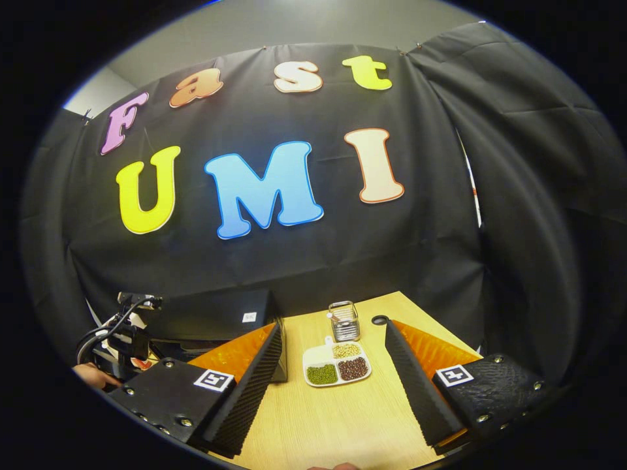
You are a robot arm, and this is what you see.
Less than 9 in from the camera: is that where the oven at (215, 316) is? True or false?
False
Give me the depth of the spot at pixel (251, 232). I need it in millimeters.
685 mm
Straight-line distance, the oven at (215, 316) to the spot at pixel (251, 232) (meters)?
0.337 m
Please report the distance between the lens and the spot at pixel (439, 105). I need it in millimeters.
657 mm
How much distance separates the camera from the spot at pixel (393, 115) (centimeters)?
68.7 cm
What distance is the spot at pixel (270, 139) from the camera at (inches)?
25.7 in
